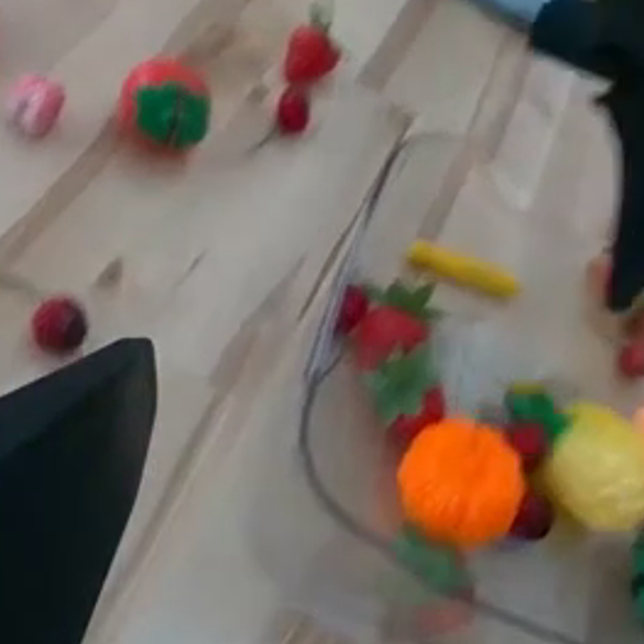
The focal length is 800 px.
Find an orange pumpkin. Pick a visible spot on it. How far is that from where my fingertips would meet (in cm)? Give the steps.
Where the fingertips would meet: pixel (437, 375), depth ≈ 11.0 cm
Orange pumpkin: pixel (459, 476), depth ≈ 32.0 cm
Forward = object depth − fingertip depth = 32.0 − 11.0 = 21.0 cm
Right of the fingertips ≈ 2.8 cm
Down from the fingertips ≈ 7.8 cm
Straight-line distance = √(forward² + right² + down²) = √(21.0² + 2.8² + 7.8²) = 22.6 cm
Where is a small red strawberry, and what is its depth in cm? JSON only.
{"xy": [312, 59], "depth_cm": 45.5}
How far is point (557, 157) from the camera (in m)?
0.518
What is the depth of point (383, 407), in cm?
35.9
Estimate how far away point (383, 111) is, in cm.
48.1
